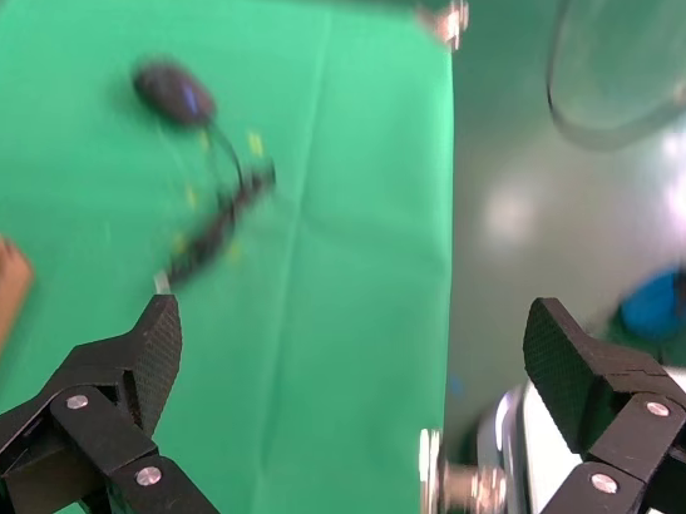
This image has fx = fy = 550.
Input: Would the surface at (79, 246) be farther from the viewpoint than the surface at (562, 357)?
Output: Yep.
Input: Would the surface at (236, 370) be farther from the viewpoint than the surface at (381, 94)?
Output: Nope.
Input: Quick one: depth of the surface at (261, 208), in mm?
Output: 567
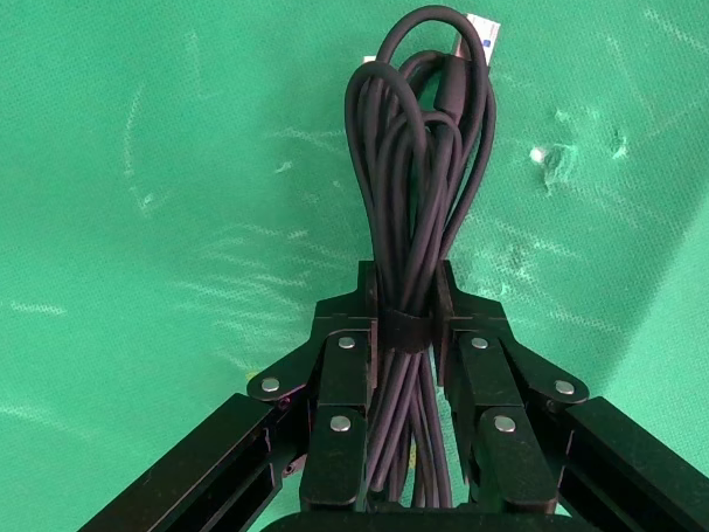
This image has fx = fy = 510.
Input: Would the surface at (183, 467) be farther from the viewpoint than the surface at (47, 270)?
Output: Nope.
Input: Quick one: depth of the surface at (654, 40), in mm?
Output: 155
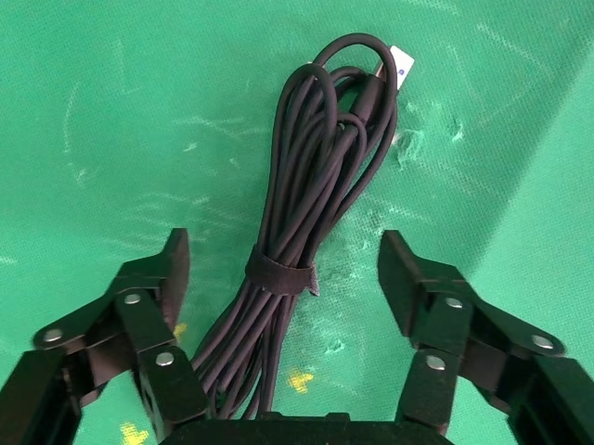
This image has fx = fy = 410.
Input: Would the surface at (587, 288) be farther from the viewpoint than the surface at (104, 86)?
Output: Yep.
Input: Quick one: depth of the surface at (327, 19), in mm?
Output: 159
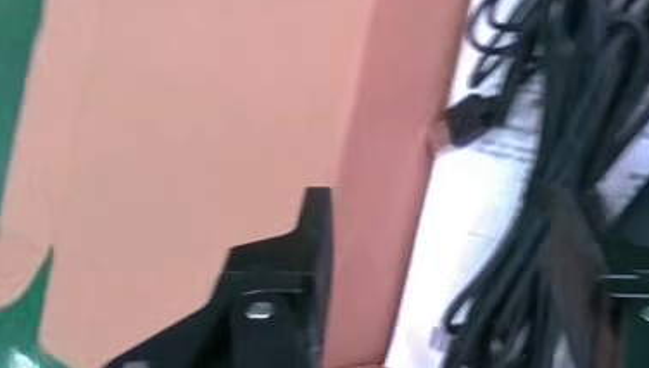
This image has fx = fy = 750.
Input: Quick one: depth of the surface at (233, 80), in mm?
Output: 324
